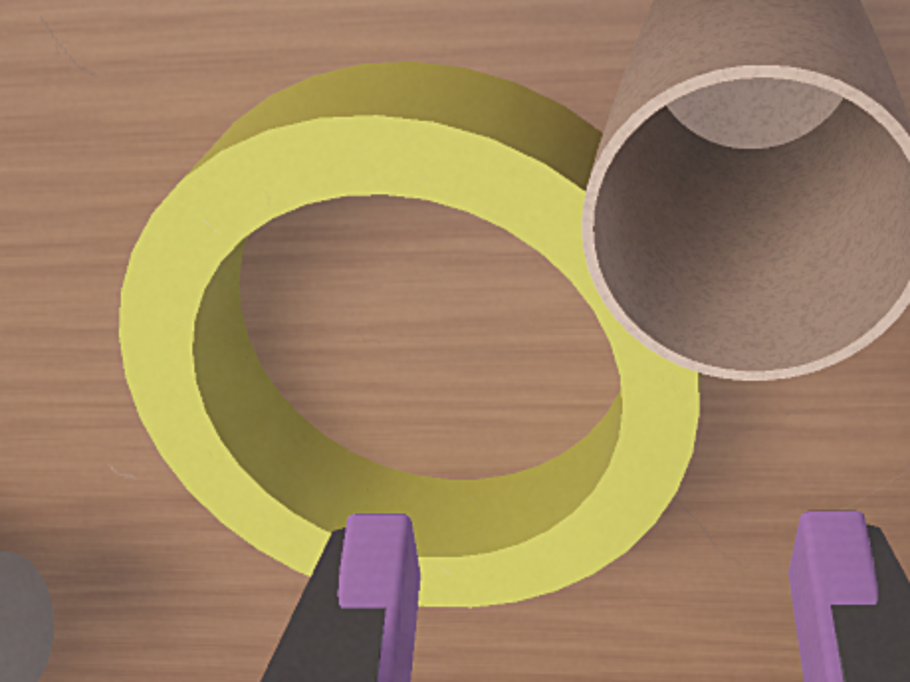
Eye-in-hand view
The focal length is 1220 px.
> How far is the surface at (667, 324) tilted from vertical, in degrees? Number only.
1
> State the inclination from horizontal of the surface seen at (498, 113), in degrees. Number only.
90
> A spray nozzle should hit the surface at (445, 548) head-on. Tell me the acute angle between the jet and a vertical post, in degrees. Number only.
87
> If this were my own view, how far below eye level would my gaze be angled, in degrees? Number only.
56
